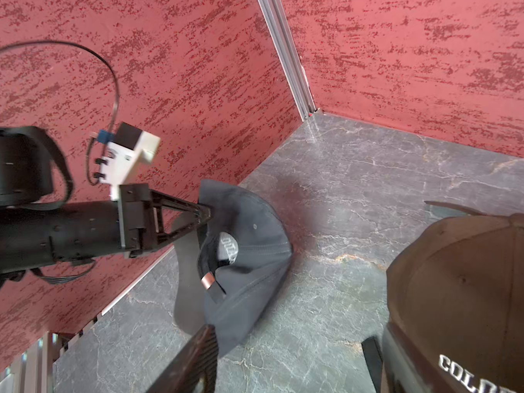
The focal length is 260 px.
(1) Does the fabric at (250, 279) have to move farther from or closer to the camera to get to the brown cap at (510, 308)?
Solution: closer
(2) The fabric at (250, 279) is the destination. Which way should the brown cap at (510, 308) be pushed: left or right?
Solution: left
